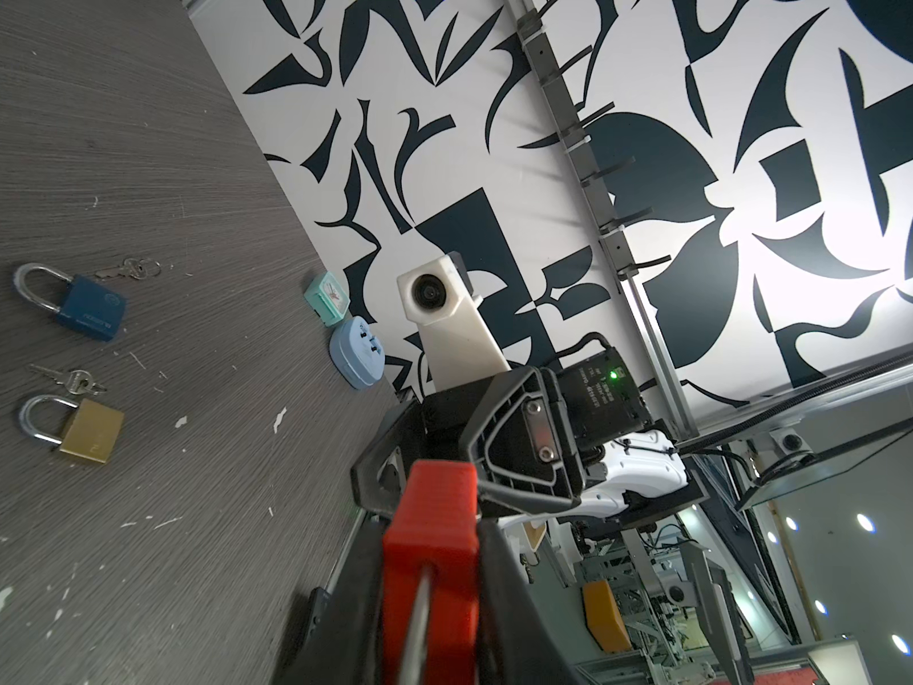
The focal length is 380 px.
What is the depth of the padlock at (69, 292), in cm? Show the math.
Physical span ≈ 3.3 cm
Edge pixels: (57, 321), (77, 275)
Span in the image = √((77 - 57)² + (321 - 275)²) = 50 px
Depth = focal length × physical span / span in the image = 380 × 3.3 / 50 = 25.1 cm
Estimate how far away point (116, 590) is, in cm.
23.9
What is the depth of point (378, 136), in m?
0.652
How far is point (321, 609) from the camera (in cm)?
34.4
